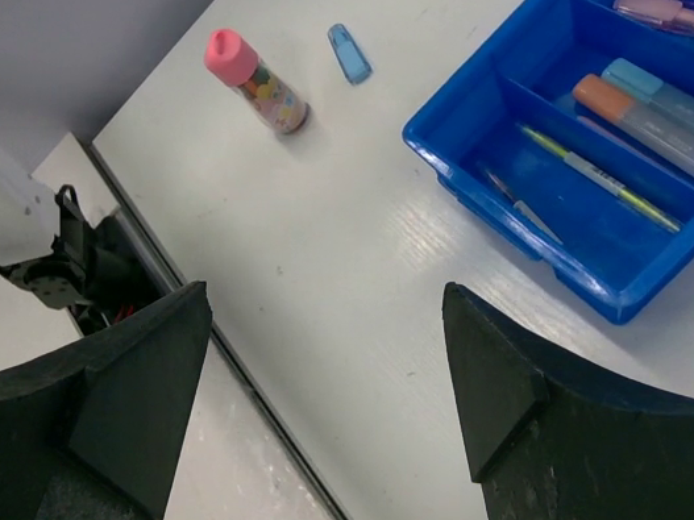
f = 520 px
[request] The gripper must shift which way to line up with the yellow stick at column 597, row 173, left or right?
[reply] Right for the yellow stick at column 597, row 173.
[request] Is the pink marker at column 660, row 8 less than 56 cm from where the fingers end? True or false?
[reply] true
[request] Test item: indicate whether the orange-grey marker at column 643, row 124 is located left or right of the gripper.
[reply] Easy: right.
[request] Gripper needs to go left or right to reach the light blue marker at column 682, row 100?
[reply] Right, I think.
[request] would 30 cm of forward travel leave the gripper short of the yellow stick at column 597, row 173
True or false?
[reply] false
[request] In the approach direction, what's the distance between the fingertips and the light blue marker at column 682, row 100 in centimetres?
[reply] Still 22.9 cm.
